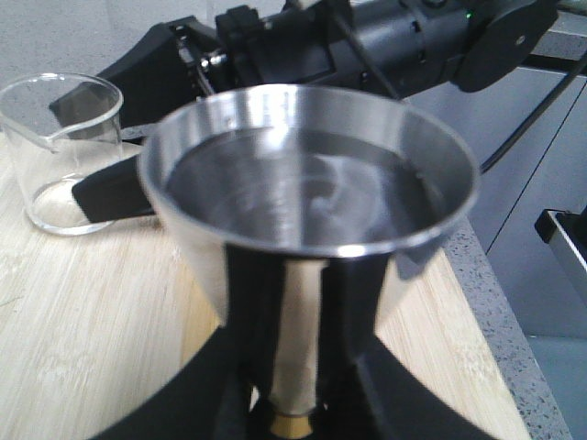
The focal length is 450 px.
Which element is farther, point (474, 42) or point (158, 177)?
point (474, 42)

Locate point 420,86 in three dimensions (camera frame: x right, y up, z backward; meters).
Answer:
(0.068, 0.062, -0.244)

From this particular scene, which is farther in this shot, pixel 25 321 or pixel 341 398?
pixel 25 321

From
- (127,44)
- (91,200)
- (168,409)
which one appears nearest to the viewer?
(168,409)

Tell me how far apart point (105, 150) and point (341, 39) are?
11.6cm

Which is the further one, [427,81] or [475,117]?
[475,117]

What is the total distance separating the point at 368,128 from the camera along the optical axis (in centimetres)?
9.9

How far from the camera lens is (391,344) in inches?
7.43

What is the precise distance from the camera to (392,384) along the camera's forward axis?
0.236 ft

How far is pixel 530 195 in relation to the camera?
915mm

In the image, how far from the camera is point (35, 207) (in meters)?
0.21

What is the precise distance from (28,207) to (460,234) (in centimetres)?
23.5

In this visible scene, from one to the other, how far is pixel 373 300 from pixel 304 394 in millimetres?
30

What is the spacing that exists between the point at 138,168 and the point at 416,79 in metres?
0.15

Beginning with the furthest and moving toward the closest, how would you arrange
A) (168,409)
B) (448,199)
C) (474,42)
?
(474,42)
(448,199)
(168,409)

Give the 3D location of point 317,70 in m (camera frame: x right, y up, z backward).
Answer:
(0.011, 0.060, -0.208)

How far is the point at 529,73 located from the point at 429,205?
2.592 ft

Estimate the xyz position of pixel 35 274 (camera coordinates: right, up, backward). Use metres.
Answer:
(-0.107, -0.030, -0.189)

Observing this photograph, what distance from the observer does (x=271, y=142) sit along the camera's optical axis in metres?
0.10

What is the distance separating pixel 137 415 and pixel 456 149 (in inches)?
2.70

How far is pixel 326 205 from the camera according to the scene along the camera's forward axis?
102 millimetres

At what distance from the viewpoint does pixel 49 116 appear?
204 mm

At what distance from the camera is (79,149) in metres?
0.18
